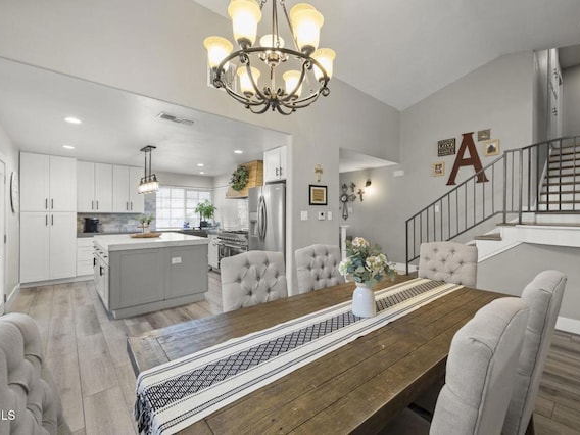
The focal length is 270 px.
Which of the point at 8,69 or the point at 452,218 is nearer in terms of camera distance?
the point at 8,69

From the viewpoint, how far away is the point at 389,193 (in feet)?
19.0

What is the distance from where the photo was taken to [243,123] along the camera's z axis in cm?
313

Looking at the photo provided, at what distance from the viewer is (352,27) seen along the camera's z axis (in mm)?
3336

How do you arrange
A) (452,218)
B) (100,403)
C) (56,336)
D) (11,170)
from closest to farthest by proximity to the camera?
1. (100,403)
2. (56,336)
3. (11,170)
4. (452,218)

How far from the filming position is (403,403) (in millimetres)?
894

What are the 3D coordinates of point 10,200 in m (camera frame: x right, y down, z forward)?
(-3.95, -0.24, 3.99)

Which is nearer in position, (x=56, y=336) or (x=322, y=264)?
(x=322, y=264)

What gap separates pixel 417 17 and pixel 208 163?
4337 mm

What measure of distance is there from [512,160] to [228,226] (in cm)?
612

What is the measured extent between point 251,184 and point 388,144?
2801 millimetres

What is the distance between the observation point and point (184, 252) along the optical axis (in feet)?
12.8

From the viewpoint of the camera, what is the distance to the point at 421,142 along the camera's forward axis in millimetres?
5246

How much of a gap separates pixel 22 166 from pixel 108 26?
3.89m

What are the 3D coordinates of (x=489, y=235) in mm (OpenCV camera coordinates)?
(2655, 239, 3533)

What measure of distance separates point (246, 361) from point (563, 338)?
11.5 feet

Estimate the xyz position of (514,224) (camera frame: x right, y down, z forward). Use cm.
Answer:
(274, 8, 324)

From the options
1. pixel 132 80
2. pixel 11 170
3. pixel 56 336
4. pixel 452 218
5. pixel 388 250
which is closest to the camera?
pixel 132 80

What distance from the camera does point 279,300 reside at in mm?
1779

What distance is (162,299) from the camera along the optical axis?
3.70 metres

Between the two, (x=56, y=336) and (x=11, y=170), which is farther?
(x=11, y=170)

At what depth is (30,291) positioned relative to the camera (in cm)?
456

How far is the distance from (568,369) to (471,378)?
8.69 feet
